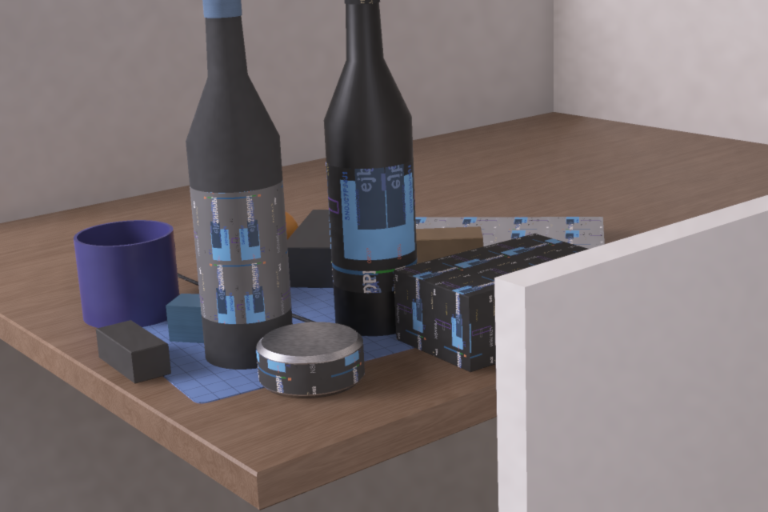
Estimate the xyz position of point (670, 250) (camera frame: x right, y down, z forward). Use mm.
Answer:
(145, -3, 617)

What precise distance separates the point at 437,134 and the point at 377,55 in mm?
909

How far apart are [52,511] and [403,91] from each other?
0.796 meters

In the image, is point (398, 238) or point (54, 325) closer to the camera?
point (398, 238)

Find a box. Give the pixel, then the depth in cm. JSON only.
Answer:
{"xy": [134, 351], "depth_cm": 97.6}

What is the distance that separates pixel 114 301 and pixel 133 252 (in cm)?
4.9

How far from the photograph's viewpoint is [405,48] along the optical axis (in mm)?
1850

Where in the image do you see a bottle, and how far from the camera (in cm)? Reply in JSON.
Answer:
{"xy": [369, 179], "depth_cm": 102.4}

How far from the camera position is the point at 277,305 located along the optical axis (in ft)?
3.283

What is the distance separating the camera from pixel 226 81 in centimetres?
95.5

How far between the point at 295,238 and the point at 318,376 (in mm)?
314

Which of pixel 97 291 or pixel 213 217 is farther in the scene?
pixel 97 291

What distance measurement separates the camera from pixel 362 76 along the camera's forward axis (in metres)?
1.016

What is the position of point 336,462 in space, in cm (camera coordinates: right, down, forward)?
(-3.4, 14.7, 86.6)

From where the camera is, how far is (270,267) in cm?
98.8

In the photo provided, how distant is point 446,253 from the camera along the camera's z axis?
1170mm

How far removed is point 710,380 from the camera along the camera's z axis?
0.663 meters

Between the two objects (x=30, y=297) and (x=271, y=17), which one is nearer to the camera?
(x=30, y=297)

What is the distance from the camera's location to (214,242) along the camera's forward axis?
975 millimetres
